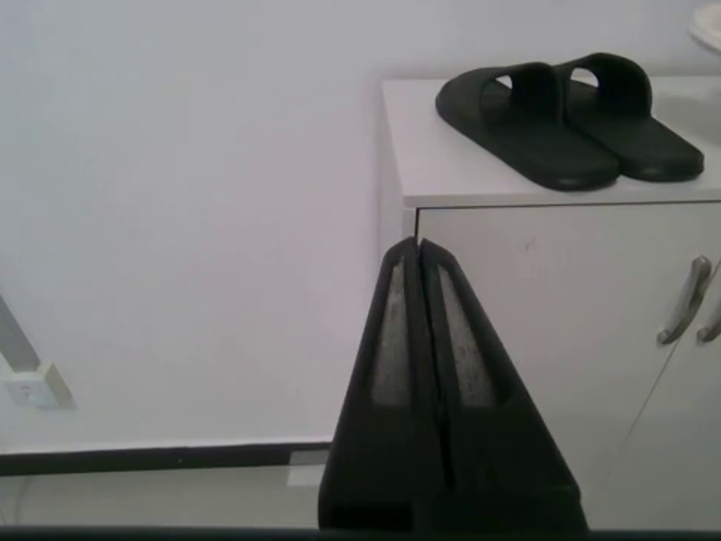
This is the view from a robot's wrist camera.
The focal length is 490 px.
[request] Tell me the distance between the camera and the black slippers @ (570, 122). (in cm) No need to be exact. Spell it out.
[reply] thirty-five centimetres
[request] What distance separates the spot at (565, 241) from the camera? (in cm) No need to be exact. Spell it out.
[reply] thirty-one centimetres
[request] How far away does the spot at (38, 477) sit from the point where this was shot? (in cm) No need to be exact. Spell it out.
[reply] eighty-two centimetres
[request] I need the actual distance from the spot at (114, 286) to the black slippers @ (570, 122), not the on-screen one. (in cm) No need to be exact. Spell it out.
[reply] fifty-four centimetres
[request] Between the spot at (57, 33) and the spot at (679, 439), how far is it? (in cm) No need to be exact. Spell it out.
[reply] seventy centimetres
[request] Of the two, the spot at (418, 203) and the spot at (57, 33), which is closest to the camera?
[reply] the spot at (418, 203)
